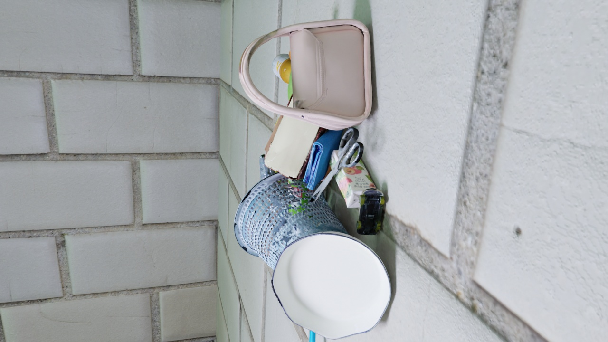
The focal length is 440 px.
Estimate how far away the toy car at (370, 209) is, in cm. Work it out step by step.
Edges: (374, 188), (368, 235)
Real size ≈ 8.2 cm
Size in the image = sqrt((374 - 368)^2 + (235 - 188)^2) = 47 px
Distance from the camera = focal length * real size / size in the image = 440 * 8.2 / 47 = 76.8 cm
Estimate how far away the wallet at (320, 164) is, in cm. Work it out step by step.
Edges: (338, 130), (309, 189)
Real size ≈ 13.4 cm
Size in the image = sqrt((338 - 309)^2 + (189 - 130)^2) = 66 px
Distance from the camera = focal length * real size / size in the image = 440 * 13.4 / 66 = 89.3 cm
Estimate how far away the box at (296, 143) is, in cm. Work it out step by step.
Edges: (303, 120), (279, 173)
Real size ≈ 11.6 cm
Size in the image = sqrt((303 - 279)^2 + (173 - 120)^2) = 58 px
Distance from the camera = focal length * real size / size in the image = 440 * 11.6 / 58 = 88.0 cm
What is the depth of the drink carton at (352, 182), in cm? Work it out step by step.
Edges: (333, 150), (359, 207)
Real size ≈ 11.7 cm
Size in the image = sqrt((359 - 333)^2 + (207 - 150)^2) = 63 px
Distance from the camera = focal length * real size / size in the image = 440 * 11.7 / 63 = 81.7 cm
